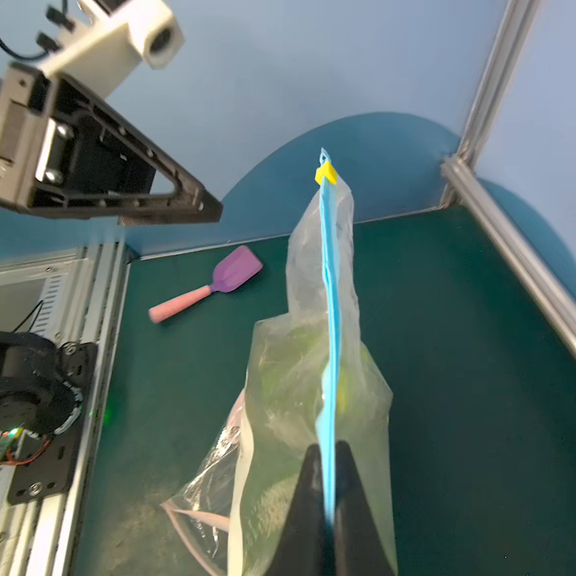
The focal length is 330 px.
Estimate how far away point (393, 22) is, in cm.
49.5
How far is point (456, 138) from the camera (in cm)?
66.1
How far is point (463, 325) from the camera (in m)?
0.578
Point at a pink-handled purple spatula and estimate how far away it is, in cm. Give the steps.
Location: (240, 265)
Edges: (158, 322), (254, 255)
Apparent size = √((254 - 158)² + (322 - 255)²) = 117 px
Real size ≈ 20.7 cm
Distance = focal length × real size / apparent size = 330 × 20.7 / 117 = 58.4 cm
